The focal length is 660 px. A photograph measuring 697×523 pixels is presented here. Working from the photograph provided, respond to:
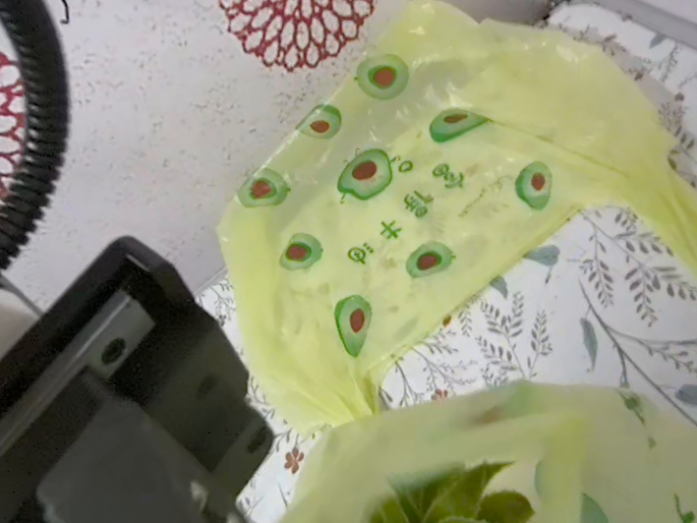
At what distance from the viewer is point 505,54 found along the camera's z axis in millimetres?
634

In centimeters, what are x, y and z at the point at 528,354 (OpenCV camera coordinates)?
(12.8, 6.3, 49.8)

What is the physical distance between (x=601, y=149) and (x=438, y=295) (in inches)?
6.65

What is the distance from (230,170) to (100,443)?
62.3 cm

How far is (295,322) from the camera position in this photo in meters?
0.609

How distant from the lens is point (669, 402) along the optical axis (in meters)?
0.440

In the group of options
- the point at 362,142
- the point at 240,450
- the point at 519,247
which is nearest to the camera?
the point at 240,450

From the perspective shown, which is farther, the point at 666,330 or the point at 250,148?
the point at 250,148

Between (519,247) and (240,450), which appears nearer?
(240,450)

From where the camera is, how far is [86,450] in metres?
0.112

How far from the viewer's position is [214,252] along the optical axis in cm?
76.3

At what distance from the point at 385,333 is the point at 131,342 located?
442 mm

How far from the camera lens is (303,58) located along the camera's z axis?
682 millimetres

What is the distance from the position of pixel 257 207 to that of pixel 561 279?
32.5 centimetres

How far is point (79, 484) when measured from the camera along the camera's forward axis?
109mm

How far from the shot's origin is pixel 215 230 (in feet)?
2.342

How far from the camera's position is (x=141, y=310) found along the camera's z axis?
129 millimetres

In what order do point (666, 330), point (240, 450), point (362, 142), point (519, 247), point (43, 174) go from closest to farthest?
point (43, 174) → point (240, 450) → point (666, 330) → point (519, 247) → point (362, 142)

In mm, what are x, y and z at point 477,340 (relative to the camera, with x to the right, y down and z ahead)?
(96, 57, 524)

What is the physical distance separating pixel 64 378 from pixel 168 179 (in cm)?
59.7

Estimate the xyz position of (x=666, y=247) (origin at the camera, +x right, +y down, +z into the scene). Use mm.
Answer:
(225, -10, 502)

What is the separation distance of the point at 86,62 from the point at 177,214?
0.604 feet
